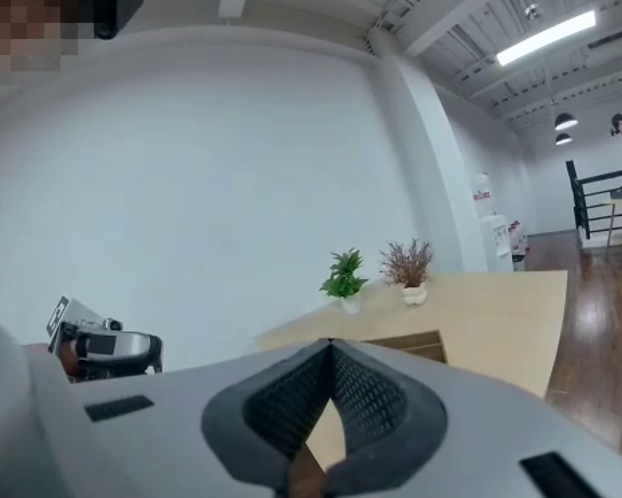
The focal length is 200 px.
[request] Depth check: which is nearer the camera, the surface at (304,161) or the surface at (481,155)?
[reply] surface at (304,161)
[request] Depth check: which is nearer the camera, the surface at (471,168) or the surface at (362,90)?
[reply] surface at (362,90)
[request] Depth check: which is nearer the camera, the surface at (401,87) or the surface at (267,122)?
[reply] surface at (267,122)
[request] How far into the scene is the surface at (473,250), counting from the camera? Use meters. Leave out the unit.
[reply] 1.38
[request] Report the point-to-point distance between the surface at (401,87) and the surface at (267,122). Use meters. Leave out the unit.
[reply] 1.20
